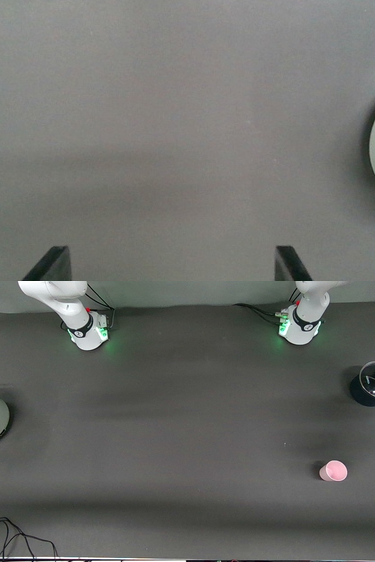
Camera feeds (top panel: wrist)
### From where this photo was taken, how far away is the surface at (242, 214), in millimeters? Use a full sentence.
From the viewpoint of this photo, the surface at (242, 214) is 657 mm away.

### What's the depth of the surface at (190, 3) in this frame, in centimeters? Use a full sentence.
In camera coordinates, the surface at (190, 3) has a depth of 56 cm.

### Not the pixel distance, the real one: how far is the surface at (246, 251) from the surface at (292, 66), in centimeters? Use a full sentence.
The 3D distance between the surface at (246, 251) and the surface at (292, 66) comes to 36 cm.

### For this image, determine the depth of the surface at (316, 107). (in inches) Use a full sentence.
The surface at (316, 107) sits 24 in from the camera.

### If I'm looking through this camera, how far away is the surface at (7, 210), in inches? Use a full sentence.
The camera is separated from the surface at (7, 210) by 26 in.

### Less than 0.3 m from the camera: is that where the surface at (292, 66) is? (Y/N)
N

